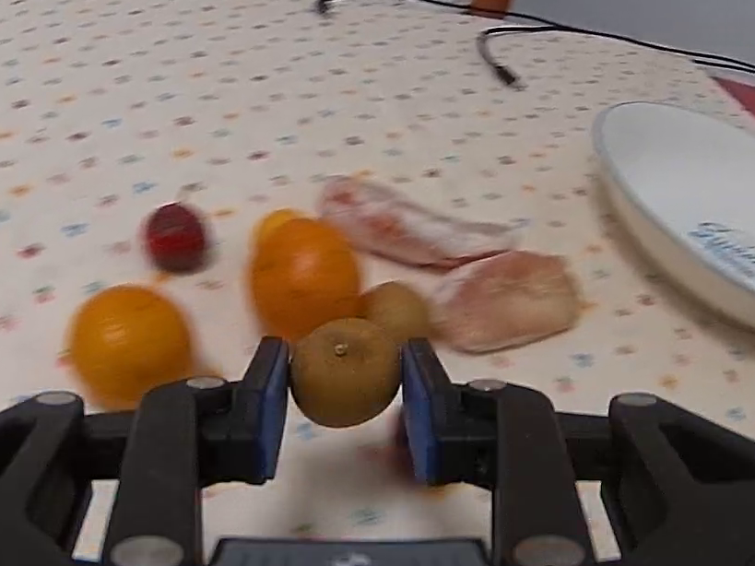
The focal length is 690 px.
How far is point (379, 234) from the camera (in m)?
0.275
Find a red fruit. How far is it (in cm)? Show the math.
Location: (173, 230)
Edge pixels: (176, 203), (176, 272)
Apparent span = 272 - 203 = 69 px
True span ≈ 2.6 cm
Distance = focal length · true span / apparent span = 690 · 2.6 / 69 = 26.0 cm
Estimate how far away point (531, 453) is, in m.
0.083
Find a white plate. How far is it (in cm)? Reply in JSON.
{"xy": [737, 222], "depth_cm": 36.7}
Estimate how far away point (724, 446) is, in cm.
7.9
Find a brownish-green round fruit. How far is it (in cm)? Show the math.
Location: (394, 306)
Edge pixels: (370, 289), (429, 333)
Apparent span = √((429 - 370)² + (333 - 289)²) = 74 px
True span ≈ 2.6 cm
Distance = focal length · true span / apparent span = 690 · 2.6 / 74 = 24.2 cm
